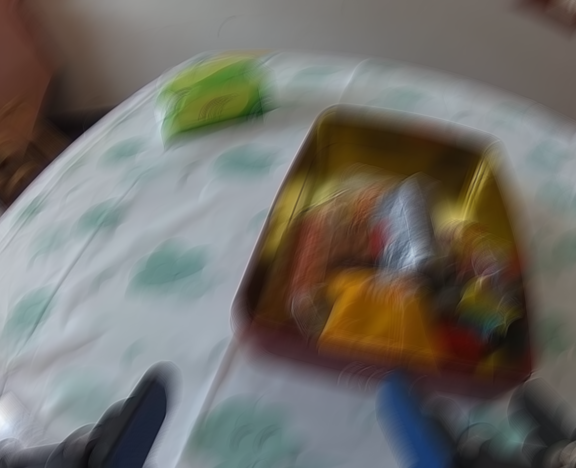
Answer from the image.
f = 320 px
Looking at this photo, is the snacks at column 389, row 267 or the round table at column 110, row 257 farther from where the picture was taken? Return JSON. {"estimate": "round table"}
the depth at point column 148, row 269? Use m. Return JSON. {"estimate_m": 0.252}
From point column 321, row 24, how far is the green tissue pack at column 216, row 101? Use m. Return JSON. {"estimate_m": 0.971}
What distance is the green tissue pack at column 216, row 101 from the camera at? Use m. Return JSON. {"estimate_m": 0.374}
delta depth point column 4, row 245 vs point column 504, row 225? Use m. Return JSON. {"estimate_m": 0.077}
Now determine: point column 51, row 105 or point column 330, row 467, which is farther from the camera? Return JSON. {"estimate": "point column 51, row 105"}
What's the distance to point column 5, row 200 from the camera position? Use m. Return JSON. {"estimate_m": 1.367}
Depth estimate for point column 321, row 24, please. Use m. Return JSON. {"estimate_m": 1.060}
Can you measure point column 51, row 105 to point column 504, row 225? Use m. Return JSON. {"estimate_m": 2.690}
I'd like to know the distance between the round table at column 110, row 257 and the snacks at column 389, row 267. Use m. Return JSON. {"estimate_m": 0.235}
